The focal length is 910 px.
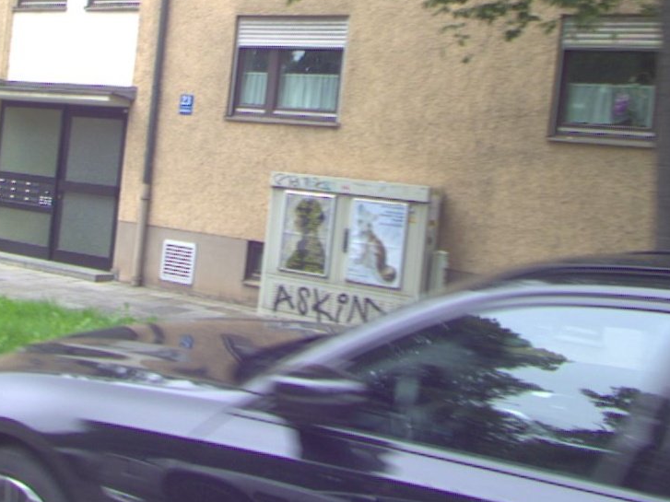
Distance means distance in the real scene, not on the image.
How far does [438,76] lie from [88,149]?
5.10 meters

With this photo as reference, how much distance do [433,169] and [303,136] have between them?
1.66m

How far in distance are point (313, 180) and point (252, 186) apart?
4.00 ft

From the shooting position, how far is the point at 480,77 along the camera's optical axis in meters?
10.2

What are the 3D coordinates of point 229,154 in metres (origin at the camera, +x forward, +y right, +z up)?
(11.46, -1.37, 1.18)

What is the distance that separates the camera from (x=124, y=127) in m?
12.3

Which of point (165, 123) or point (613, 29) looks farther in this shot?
point (165, 123)

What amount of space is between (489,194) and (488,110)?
0.87 metres

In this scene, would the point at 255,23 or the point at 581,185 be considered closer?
the point at 581,185

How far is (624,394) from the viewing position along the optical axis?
351 centimetres

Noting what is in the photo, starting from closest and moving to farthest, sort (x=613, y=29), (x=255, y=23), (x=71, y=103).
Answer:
1. (x=613, y=29)
2. (x=255, y=23)
3. (x=71, y=103)

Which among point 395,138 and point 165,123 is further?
point 165,123

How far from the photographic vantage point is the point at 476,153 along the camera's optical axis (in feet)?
33.5

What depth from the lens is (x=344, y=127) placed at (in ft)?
35.5

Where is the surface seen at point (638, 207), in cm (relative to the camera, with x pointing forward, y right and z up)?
(955, 296, 43)

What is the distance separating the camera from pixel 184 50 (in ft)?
38.5

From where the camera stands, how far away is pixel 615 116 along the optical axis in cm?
981

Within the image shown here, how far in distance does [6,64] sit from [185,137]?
359cm

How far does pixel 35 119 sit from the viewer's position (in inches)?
511

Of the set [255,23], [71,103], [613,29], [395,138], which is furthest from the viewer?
[71,103]

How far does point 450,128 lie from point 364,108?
105 centimetres

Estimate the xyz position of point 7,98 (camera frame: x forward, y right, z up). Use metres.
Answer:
(13.08, -4.91, 2.21)

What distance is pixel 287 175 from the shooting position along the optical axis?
10.5m
